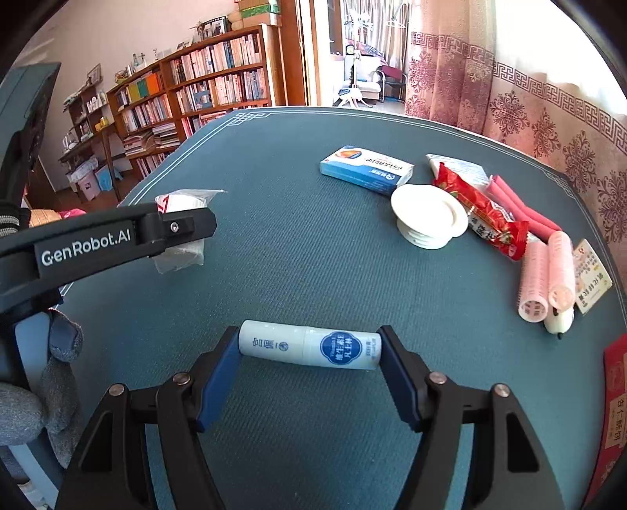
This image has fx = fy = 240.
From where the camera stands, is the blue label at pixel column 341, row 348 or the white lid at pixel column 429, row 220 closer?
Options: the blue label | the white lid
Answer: the blue label
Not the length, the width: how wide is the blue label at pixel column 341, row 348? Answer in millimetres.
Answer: 15mm
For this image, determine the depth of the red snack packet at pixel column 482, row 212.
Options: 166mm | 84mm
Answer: 166mm
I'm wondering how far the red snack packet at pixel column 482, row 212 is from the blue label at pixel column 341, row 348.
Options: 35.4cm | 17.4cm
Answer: 17.4cm
